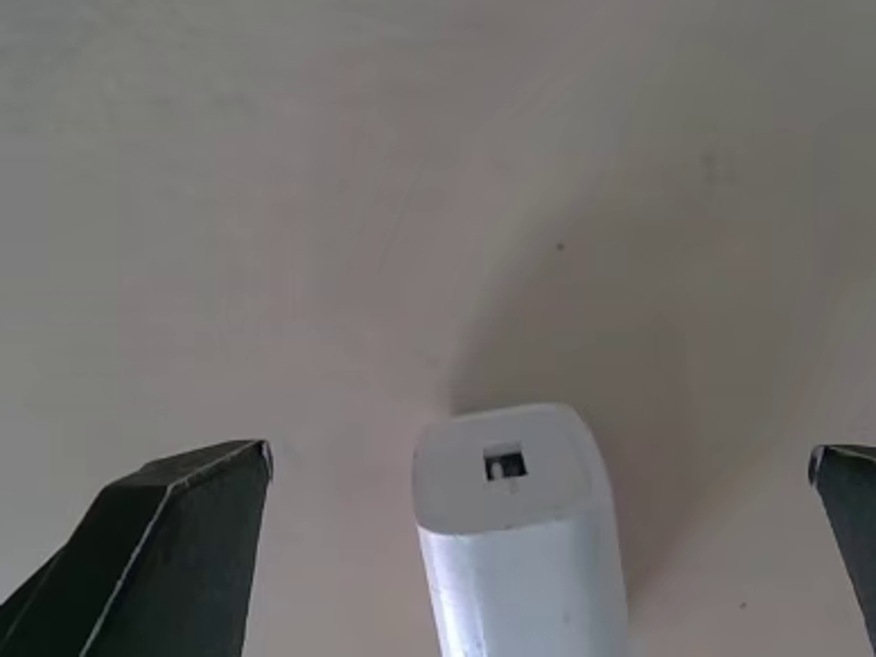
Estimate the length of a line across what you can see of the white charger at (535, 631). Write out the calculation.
True size ≈ 2.5 cm
Opposite edges: (440, 649), (625, 616)
Apparent size = sqrt((625 - 440)^2 + (649 - 616)^2) = 188 px
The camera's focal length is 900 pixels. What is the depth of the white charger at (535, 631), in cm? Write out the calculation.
Depth = focal length * true size / apparent size = 900 * 2.5 / 188 = 12.0 cm
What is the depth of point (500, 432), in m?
0.130
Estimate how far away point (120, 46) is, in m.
0.121
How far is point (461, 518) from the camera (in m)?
0.115
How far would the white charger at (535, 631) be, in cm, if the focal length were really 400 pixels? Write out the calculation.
Depth = focal length * true size / apparent size = 400 * 2.5 / 188 = 5.3 cm
